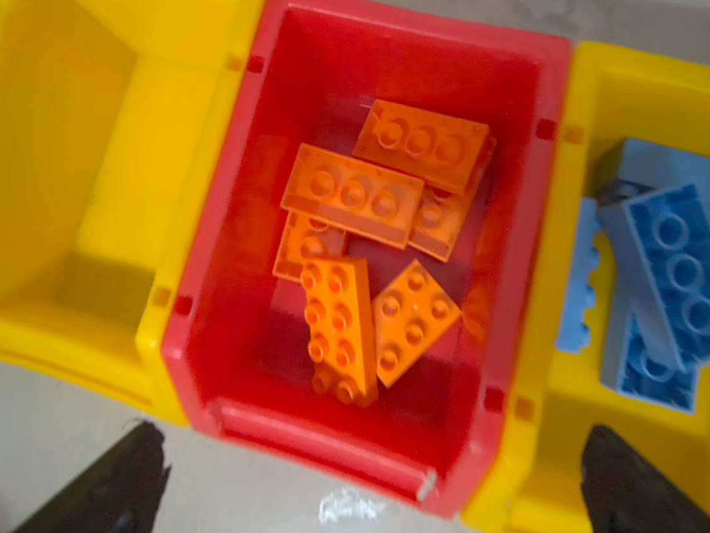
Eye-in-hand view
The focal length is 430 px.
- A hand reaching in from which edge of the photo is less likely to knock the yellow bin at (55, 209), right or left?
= right
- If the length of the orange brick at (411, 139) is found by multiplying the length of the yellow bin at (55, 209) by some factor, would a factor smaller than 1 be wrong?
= no
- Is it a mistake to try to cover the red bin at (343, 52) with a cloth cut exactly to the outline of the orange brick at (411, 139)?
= yes
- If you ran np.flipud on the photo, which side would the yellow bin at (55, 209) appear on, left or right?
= left
